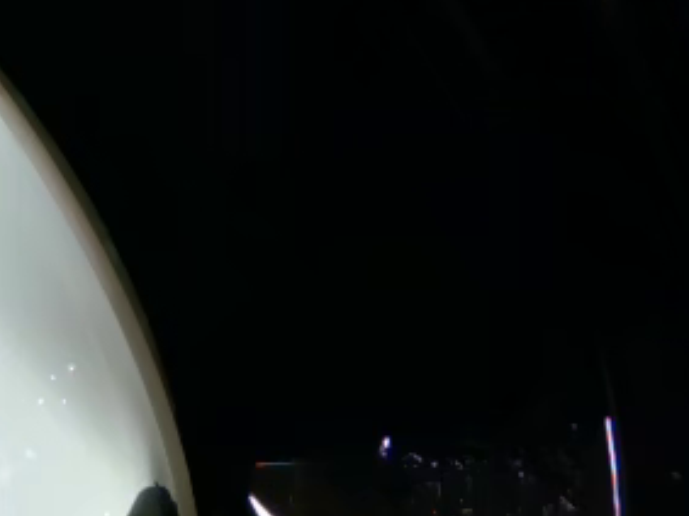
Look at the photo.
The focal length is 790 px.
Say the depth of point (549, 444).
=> Seen from the camera, point (549, 444) lies at a depth of 110 mm.
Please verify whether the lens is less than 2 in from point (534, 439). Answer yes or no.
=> no
